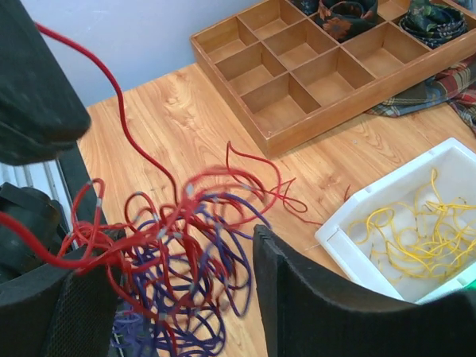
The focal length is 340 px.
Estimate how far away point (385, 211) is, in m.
0.409
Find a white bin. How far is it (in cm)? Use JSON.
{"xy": [470, 179], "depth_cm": 36.7}
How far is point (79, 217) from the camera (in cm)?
47.6
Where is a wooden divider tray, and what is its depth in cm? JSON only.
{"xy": [299, 81], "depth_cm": 47.9}
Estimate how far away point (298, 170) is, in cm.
46.5
